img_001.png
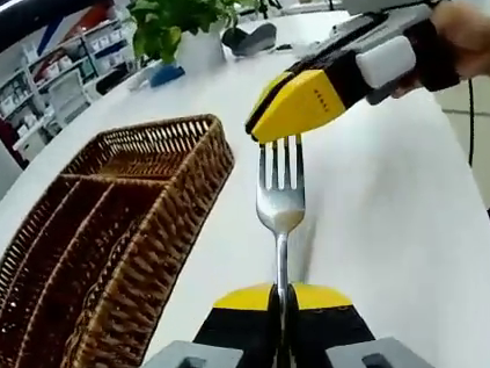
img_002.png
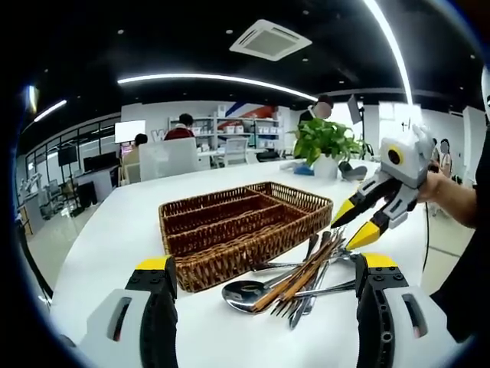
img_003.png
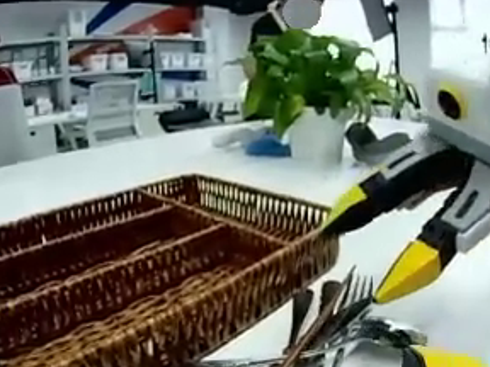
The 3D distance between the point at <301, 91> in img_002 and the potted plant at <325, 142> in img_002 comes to 412.3 cm.
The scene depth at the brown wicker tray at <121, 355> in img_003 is 17.6 cm.
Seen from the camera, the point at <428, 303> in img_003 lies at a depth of 28.7 cm.
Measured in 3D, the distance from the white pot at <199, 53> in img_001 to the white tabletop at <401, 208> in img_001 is 61.1 cm.
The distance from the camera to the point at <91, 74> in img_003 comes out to 358.0 cm.
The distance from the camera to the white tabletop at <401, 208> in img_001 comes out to 16.0 cm.
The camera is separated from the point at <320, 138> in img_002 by 67.3 cm.
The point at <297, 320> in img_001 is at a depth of 7.5 cm.
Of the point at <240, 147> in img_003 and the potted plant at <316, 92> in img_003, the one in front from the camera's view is the potted plant at <316, 92> in img_003.
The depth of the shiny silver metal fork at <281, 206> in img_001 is 12.8 cm.
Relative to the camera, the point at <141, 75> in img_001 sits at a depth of 74.2 cm.
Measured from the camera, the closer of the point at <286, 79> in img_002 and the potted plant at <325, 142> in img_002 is the potted plant at <325, 142> in img_002.
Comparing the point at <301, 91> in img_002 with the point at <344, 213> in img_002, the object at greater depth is the point at <301, 91> in img_002.
